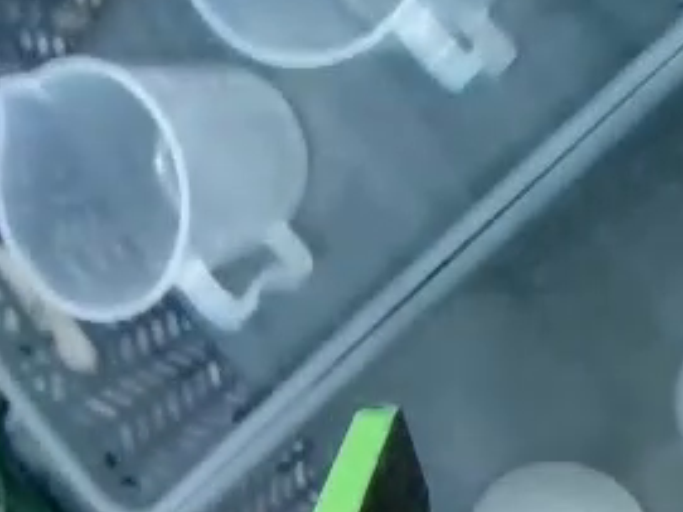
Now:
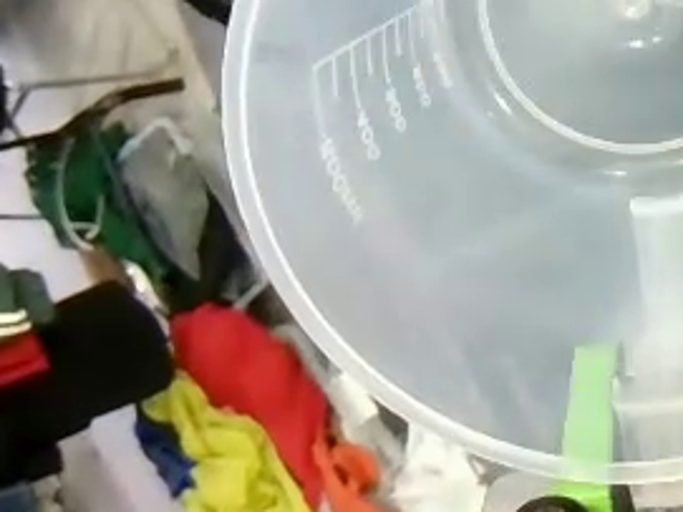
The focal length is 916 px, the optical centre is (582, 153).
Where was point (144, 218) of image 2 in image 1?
[48, 489]
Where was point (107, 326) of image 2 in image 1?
out of view
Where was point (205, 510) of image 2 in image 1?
out of view
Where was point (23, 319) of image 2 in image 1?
out of view
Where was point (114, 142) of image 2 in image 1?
out of view
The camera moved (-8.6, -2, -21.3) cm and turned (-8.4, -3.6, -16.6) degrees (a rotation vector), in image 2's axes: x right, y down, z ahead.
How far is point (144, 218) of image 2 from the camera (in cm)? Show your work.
Same point in image 1: (48, 489)
Lens distortion: too large to triangulate
Depth by eye ≈ 163.8 cm
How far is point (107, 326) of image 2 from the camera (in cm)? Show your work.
Same point in image 1: out of view, so can't triangulate
Depth by eye ≈ 138.7 cm
